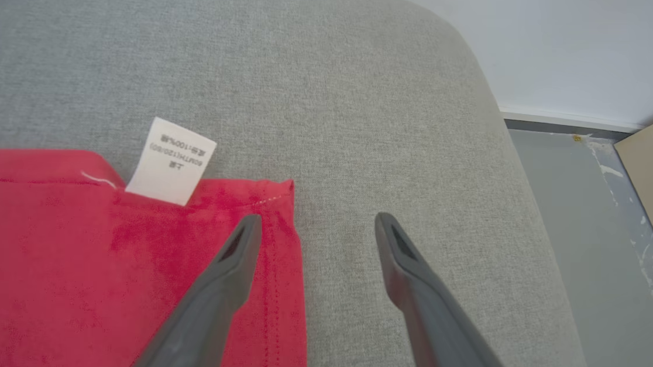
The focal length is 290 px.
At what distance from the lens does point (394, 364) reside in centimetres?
13.0

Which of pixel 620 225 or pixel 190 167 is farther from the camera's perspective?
pixel 620 225

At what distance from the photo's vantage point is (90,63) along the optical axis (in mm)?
169

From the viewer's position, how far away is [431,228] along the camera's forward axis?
169 mm

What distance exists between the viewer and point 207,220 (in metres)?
0.131

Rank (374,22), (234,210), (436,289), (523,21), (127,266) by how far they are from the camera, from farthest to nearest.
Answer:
1. (523,21)
2. (374,22)
3. (234,210)
4. (127,266)
5. (436,289)

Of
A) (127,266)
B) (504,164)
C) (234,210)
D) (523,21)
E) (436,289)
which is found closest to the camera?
(436,289)

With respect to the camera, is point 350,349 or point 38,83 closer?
point 350,349

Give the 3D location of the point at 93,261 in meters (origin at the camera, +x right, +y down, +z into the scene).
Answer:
(-0.088, 0.029, 0.105)

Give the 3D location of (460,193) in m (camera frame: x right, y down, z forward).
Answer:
(0.088, 0.007, 0.188)

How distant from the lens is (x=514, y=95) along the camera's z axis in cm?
61.1

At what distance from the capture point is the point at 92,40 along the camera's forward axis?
177 mm

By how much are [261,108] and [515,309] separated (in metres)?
0.196

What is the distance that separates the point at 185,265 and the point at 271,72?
0.135 metres

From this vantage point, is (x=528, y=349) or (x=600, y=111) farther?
(x=600, y=111)

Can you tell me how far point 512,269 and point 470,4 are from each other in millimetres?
398

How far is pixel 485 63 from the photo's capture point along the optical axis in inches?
20.50

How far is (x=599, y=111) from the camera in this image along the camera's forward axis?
0.694 metres

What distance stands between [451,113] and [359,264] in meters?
0.144

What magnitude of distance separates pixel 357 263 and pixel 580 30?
1.917 feet

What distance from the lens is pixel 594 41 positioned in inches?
19.48

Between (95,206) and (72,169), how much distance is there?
0.064ft

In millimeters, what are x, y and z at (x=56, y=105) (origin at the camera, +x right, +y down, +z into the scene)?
(-142, -41, 152)
